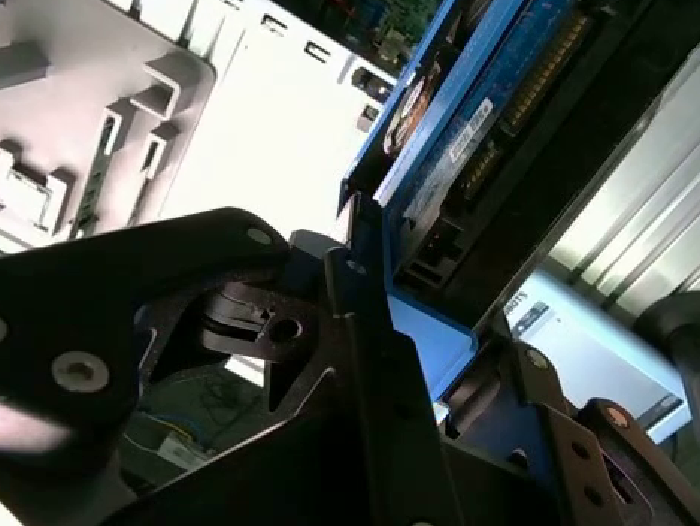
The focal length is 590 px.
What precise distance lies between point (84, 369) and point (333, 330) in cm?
4.1

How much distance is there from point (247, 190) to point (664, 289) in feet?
1.177

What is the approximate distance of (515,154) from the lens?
125 mm

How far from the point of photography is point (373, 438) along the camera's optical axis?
7.5 cm

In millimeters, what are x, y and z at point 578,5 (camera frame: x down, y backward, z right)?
(-50, -115, 44)

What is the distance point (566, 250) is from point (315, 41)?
300mm

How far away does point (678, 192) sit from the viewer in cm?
44.8

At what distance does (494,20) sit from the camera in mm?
135

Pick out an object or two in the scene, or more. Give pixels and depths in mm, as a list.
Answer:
- disk [487, 106]: 128 mm

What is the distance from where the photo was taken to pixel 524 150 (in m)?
0.125

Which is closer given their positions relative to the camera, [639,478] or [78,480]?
[78,480]

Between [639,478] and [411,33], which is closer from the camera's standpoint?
[639,478]

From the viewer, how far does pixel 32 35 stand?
1.499 ft

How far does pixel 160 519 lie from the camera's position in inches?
2.39

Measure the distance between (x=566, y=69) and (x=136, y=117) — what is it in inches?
16.42

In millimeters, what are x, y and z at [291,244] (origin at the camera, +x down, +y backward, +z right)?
(-4, -122, -12)

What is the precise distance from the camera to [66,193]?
50.2 cm

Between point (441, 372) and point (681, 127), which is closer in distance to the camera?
point (441, 372)
